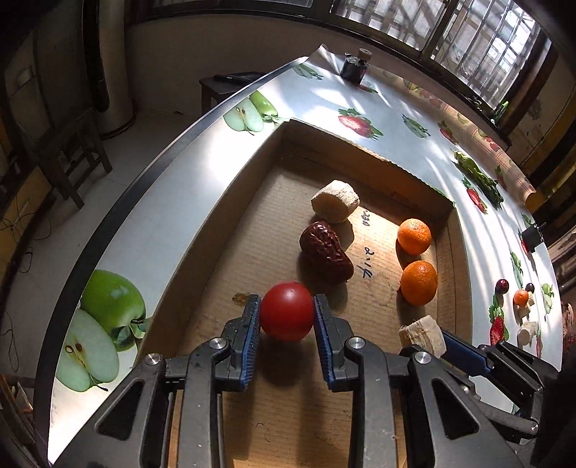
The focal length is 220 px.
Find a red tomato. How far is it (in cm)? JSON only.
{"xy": [286, 315], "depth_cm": 10.1}
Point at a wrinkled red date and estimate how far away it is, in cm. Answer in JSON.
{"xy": [326, 255], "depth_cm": 13.7}
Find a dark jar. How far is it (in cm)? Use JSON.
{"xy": [355, 67], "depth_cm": 37.7}
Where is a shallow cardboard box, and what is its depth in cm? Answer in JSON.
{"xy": [252, 223], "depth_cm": 16.3}
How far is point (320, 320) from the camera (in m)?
0.094
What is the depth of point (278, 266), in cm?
15.1
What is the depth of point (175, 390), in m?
0.061
